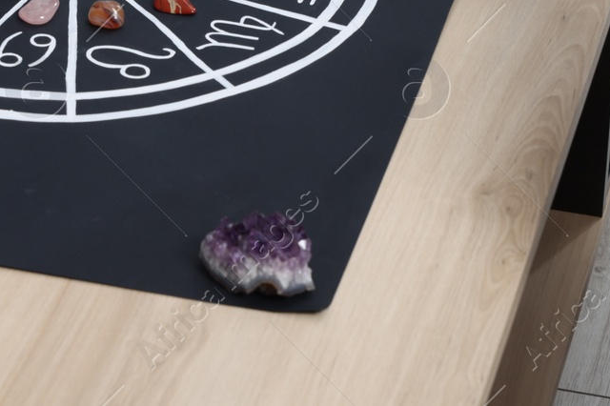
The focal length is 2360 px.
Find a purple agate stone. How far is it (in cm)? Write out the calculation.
Position in the image: (260, 255)
Endpoints: (202, 248), (309, 261)
Span in the image = √((309 - 202)² + (261 - 248)²) = 108 px
Actual span ≈ 5.9 cm
Distance from the camera = focal length × actual span / span in the image = 2360 × 5.9 / 108 = 128.9 cm
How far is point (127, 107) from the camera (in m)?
1.415
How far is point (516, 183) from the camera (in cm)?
136.9
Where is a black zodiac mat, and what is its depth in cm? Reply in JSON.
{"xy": [60, 106], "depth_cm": 141.6}
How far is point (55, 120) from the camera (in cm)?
140.5
